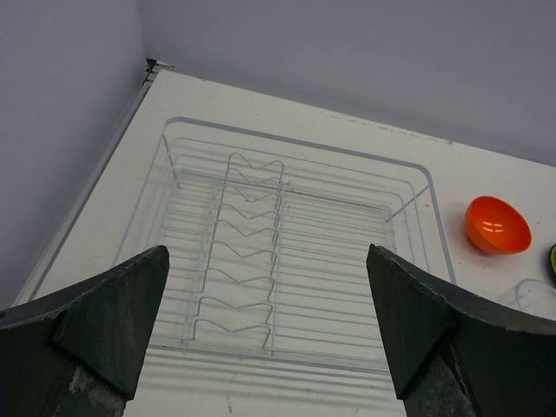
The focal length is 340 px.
Question: Depth comparison between pixel (167, 332) and pixel (403, 115): which is farther?
Answer: Pixel (403, 115).

Question: Give me the direct distance from pixel (526, 255) to pixel (88, 36). A rough figure will do.
Answer: My estimate is 820 mm.

Question: which one is more distant pixel (71, 301) or pixel (88, 36)
Answer: Pixel (88, 36) is the more distant one.

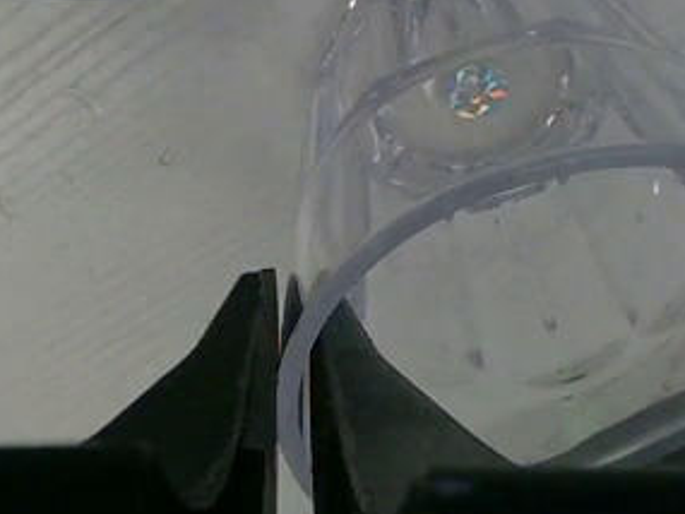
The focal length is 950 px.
Question: Depth comparison between pixel (325, 51) and pixel (527, 299): which is farther?
Answer: Pixel (527, 299).

Question: Give me the direct distance from pixel (527, 299) to pixel (340, 308). A rough figure will do.
Answer: My estimate is 101 mm.

Question: which one is more distant pixel (419, 10) or pixel (556, 246)
Answer: Pixel (556, 246) is the more distant one.

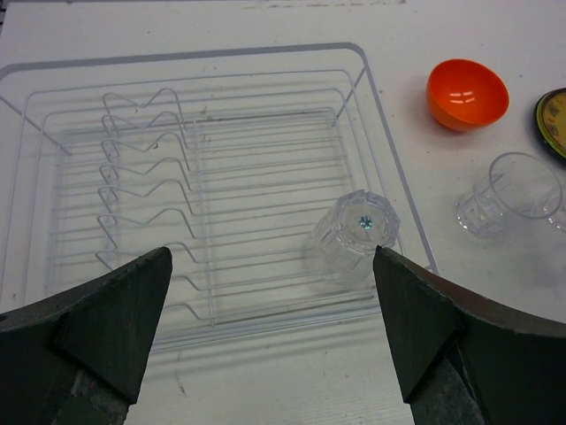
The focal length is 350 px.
Question: Give me the direct distance from pixel (238, 184) to pixel (222, 342). A rough figure will do.
Answer: My estimate is 194 mm.

Question: which one is more distant pixel (222, 342) or pixel (238, 184)
Answer: Pixel (238, 184) is the more distant one.

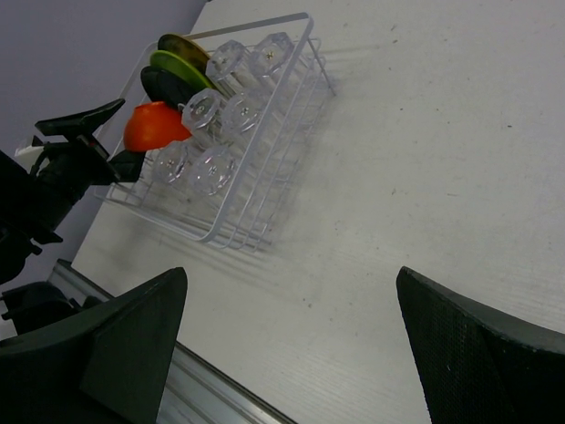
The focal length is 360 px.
Question: Give me the direct distance from pixel (306, 152) to pixel (467, 397). A rough figure will do.
Answer: My estimate is 435 mm.

Question: which one is more distant pixel (446, 198) or pixel (130, 138)
Answer: Pixel (130, 138) is the more distant one.

